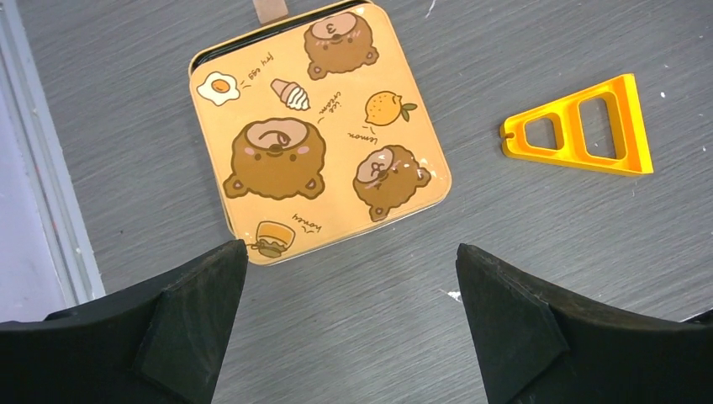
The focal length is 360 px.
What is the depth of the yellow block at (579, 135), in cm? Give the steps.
Physical size ~ 12.7 cm
Edge pixels: (504, 151), (643, 122)
Size in pixels = sqrt((643 - 504)**2 + (151 - 122)**2) = 142 px
Distance = focal length * physical size / size in pixels = 360 * 12.7 / 142 = 32.2 cm
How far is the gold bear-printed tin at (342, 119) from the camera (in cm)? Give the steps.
Physical size ~ 18.1 cm
Edge pixels: (212, 165), (419, 93)
Size in pixels = sqrt((419 - 212)**2 + (165 - 93)**2) = 219 px
Distance = focal length * physical size / size in pixels = 360 * 18.1 / 219 = 29.8 cm
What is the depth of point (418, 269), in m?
0.344
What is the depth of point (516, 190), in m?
0.346
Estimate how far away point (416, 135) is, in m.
0.299
